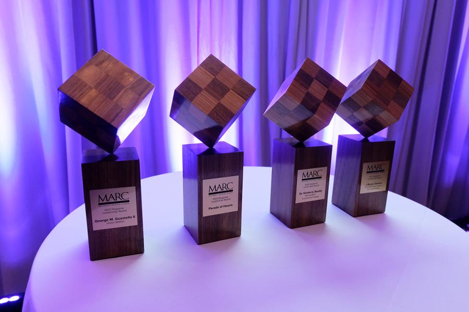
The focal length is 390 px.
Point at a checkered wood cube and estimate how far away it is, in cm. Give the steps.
Location: (104, 101)
Edges: (78, 132), (130, 68)
Apparent size = sqrt((130 - 78)^2 + (132 - 68)^2) = 82 px
Actual size ≈ 11.0 cm
Depth = focal length * actual size / apparent size = 390 * 11.0 / 82 = 52.3 cm
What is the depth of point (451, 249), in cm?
64.3
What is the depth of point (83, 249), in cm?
61.5
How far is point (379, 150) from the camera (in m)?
0.72
